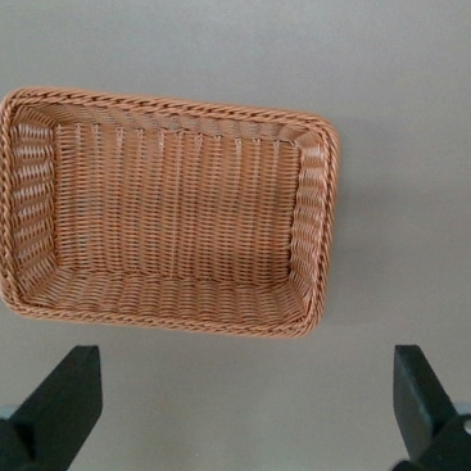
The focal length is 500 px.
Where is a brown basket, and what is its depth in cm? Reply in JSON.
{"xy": [163, 213], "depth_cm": 56.6}
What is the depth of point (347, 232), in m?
0.580
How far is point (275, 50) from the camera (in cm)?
54.1
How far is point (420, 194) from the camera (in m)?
0.575
